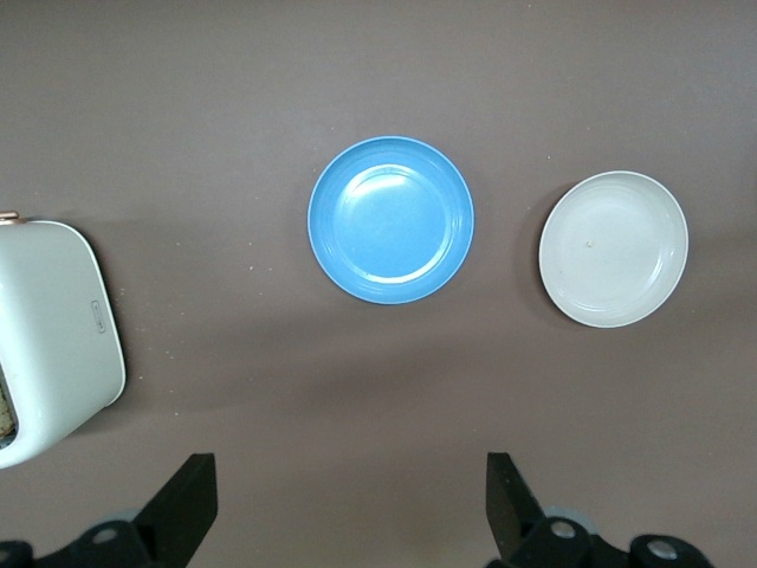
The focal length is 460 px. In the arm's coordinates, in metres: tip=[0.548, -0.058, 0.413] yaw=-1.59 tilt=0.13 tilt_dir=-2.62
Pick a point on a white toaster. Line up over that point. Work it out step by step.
White toaster: pixel (62, 357)
Going straight down, the gripper lands at: (352, 275)
Offset right in the picture ≈ -0.284 m
Offset up in the picture ≈ -0.052 m
Picture right, in the arm's axes = (cos(yaw), sin(yaw)) = (cos(-1.59), sin(-1.59)) = (-0.019, -1.000)
Picture up, in the arm's axes = (-sin(yaw), cos(yaw)) = (1.000, -0.019)
Move = offset right × picture right + offset up × picture up = -0.284 × (-0.019, -1.000) + (-0.052) × (1.000, -0.019) = (-0.047, 0.285) m
Goal = tip + move = (0.548, -0.058) + (-0.047, 0.285) = (0.501, 0.227) m
Length of the move = √((-0.047)² + 0.285²) = 0.289 m
Lined up before moving (within 0.02 m)? 0.289 ≥ 0.02, so no
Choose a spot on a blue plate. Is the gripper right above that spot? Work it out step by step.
Blue plate: pixel (390, 213)
Going straight down, the gripper lands at: (352, 275)
Offset right in the picture ≈ 0.050 m
Offset up in the picture ≈ 0.074 m
Picture right, in the arm's axes = (cos(yaw), sin(yaw)) = (cos(-1.59), sin(-1.59)) = (-0.019, -1.000)
Picture up, in the arm's axes = (-sin(yaw), cos(yaw)) = (1.000, -0.019)
Move = offset right × picture right + offset up × picture up = 0.050 × (-0.019, -1.000) + 0.074 × (1.000, -0.019) = (0.073, -0.051) m
Goal = tip + move = (0.548, -0.058) + (0.073, -0.051) = (0.621, -0.109) m
Length of the move = √(0.073² + (-0.051)²) = 0.089 m
Lined up (within 0.02 m)? 0.089 ≥ 0.02, so no
